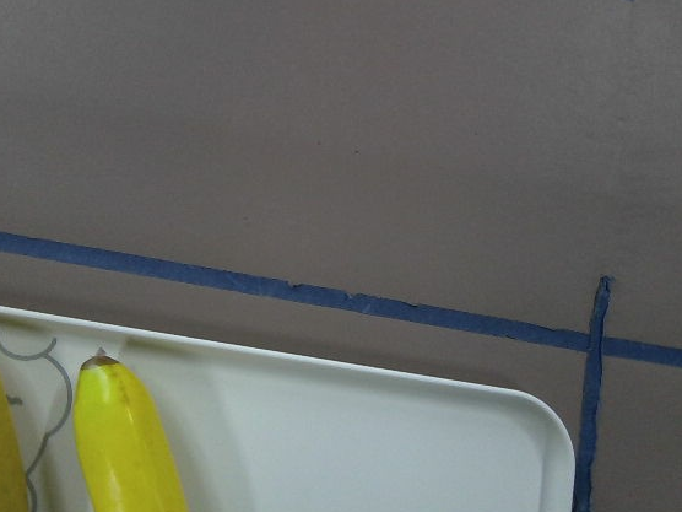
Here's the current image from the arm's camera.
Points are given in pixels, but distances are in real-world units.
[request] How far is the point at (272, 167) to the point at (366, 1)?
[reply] 0.112 meters
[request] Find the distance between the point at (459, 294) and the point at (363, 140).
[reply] 0.098 meters
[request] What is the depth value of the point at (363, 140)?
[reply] 0.313 meters
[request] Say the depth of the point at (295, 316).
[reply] 0.296 meters
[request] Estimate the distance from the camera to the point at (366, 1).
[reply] 0.324 meters
